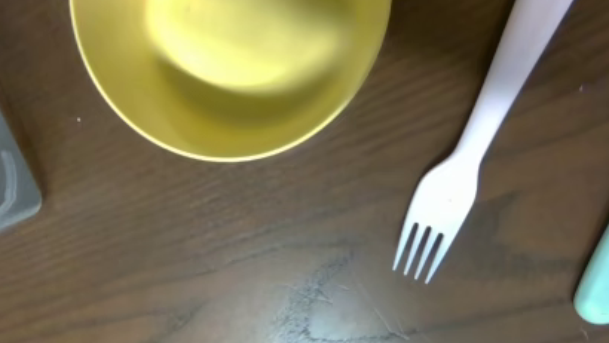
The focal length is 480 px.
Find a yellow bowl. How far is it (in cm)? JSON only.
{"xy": [230, 57], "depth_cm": 21.9}
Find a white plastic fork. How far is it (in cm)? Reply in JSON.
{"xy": [444, 195], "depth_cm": 21.6}
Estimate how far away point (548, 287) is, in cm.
22.3
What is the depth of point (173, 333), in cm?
25.7
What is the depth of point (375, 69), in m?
0.21
